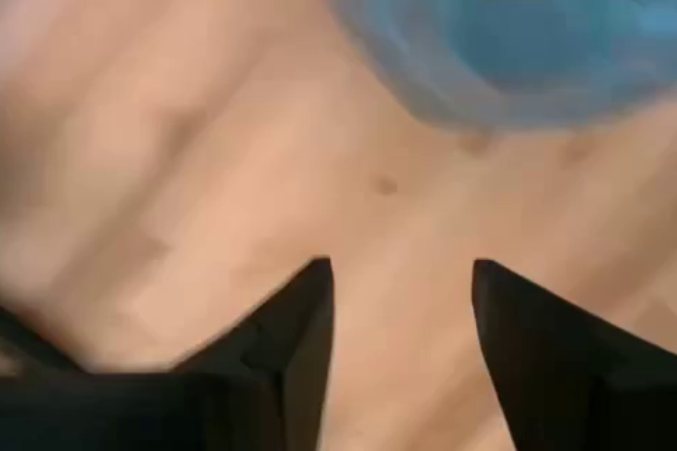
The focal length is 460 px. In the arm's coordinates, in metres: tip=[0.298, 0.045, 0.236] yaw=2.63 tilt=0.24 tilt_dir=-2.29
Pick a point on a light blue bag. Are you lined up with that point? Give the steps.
Light blue bag: pixel (549, 52)
Going straight down, the gripper lands at: (366, 193)
Error right in the image ≈ 0.134 m
Error up in the image ≈ 0.103 m
Image right, in the arm's axes = (cos(yaw), sin(yaw)) = (cos(2.63), sin(2.63)) = (-0.872, 0.490)
Image up, in the arm's axes = (-sin(yaw), cos(yaw)) = (-0.490, -0.872)
Move = error right * image right + error up * image up = 0.134 * (-0.872, 0.490) + 0.103 * (-0.490, -0.872) = (-0.167, -0.024) m
Target = tip + move = (0.298, 0.045) + (-0.167, -0.024) = (0.131, 0.021) m
Length of the move = sqrt((-0.167)^2 + (-0.024)^2) = 0.169 m
Lined up (within 0.02 m)? 0.169 >= 0.02, so no
